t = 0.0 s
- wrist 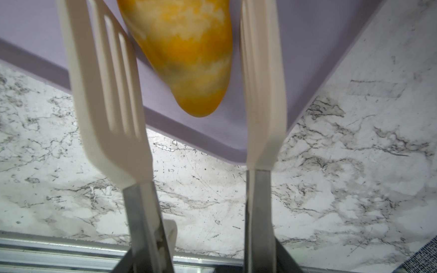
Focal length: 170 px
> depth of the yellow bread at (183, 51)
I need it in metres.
Roughly 0.083 m
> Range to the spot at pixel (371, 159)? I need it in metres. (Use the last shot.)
Roughly 0.195 m
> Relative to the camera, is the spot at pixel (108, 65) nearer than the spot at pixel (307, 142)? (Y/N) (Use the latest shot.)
Y
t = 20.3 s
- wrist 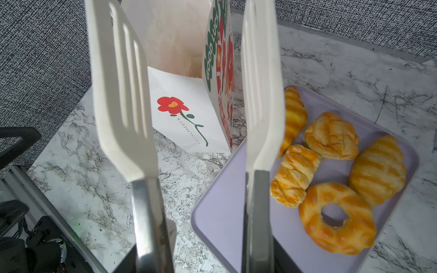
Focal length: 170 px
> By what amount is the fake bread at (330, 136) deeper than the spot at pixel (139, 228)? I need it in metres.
Roughly 0.258 m
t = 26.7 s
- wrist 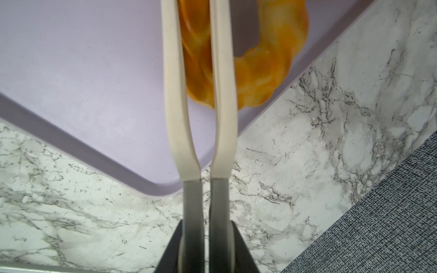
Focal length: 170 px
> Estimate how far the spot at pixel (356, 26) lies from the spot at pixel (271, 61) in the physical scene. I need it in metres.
Roughly 0.134 m
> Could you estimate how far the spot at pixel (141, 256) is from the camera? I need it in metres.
Roughly 0.225 m
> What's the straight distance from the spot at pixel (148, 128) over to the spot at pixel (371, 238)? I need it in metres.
Roughly 0.491 m
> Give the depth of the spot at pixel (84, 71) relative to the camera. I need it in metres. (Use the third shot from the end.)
Roughly 0.058 m
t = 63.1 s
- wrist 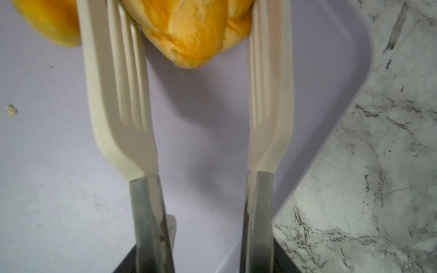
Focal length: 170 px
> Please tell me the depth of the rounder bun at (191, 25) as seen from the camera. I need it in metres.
Roughly 0.075 m
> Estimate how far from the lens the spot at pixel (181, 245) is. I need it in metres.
Roughly 0.135 m
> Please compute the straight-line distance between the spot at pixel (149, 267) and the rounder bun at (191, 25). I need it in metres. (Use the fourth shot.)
Roughly 0.096 m
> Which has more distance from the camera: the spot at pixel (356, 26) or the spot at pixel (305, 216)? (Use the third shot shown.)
The spot at pixel (305, 216)
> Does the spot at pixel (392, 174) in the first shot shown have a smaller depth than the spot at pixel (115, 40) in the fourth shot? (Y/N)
N
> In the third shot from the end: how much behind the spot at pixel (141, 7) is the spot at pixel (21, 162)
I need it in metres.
Roughly 0.294 m
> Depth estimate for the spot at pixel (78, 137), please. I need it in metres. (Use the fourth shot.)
Roughly 0.105 m
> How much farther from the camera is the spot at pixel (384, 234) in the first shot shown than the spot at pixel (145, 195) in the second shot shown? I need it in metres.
0.202 m
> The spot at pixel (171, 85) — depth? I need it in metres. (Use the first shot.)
Roughly 0.097 m
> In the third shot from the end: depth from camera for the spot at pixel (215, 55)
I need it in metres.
Roughly 0.185 m
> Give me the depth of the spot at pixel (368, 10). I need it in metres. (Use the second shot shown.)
Roughly 0.384 m
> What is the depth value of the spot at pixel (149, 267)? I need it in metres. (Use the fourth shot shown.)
Roughly 0.063 m
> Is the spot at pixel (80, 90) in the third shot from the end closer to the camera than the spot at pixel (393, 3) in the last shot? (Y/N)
N
